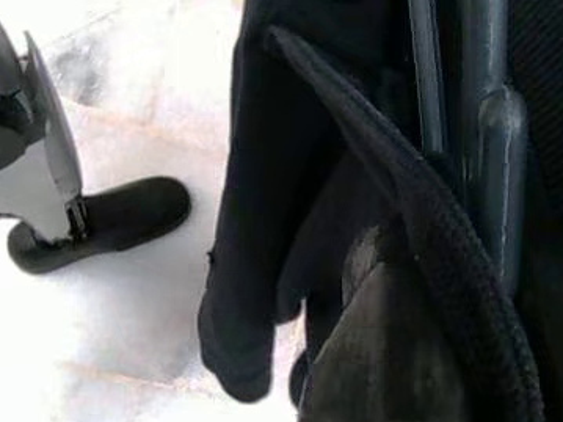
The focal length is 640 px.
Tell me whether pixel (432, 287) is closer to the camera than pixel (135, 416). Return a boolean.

true

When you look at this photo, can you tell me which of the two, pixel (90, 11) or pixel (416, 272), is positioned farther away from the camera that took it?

pixel (90, 11)

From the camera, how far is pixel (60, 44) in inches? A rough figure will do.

31 inches

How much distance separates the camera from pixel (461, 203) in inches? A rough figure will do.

3 inches

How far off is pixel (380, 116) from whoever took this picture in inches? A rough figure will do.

3 inches

